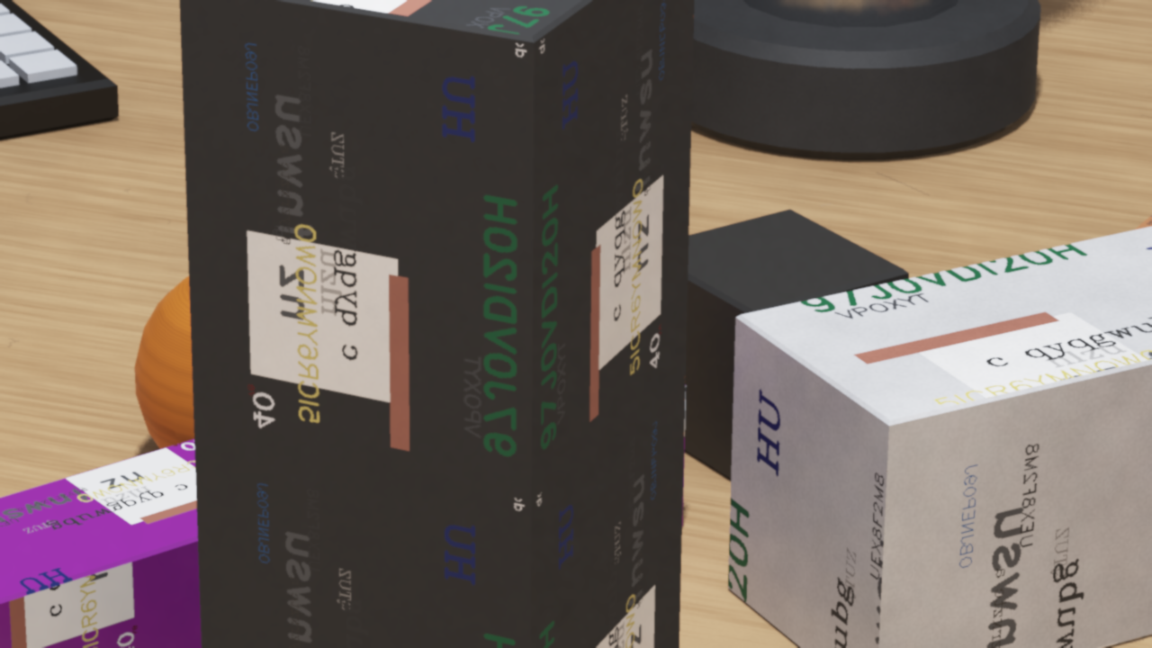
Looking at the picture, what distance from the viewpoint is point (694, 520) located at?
94.8 cm

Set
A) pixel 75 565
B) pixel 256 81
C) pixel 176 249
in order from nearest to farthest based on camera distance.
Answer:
1. pixel 256 81
2. pixel 75 565
3. pixel 176 249

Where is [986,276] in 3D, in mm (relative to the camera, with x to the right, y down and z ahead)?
(97, -11, 906)

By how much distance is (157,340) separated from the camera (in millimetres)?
939

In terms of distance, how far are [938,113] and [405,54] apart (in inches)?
19.16

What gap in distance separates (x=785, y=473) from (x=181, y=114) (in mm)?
376

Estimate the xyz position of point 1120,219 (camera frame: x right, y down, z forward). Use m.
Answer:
(0.159, -0.031, 1.128)

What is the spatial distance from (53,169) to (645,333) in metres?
0.431

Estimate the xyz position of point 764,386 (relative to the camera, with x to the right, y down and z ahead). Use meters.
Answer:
(0.043, 0.014, 0.879)

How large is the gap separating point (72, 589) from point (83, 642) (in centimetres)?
1.4

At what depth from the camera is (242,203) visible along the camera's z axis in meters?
0.726

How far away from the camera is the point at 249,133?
28.33 inches

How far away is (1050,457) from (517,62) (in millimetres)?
220

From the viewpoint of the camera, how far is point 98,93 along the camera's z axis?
1186mm

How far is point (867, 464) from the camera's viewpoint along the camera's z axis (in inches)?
33.26

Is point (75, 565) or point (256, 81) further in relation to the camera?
point (75, 565)

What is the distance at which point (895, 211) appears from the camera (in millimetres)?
1132

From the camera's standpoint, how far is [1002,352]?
2.845 feet

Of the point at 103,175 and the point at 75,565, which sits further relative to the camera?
the point at 103,175

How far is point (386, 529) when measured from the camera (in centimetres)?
74.0

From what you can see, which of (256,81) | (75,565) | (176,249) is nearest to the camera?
(256,81)

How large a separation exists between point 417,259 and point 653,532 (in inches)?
3.99
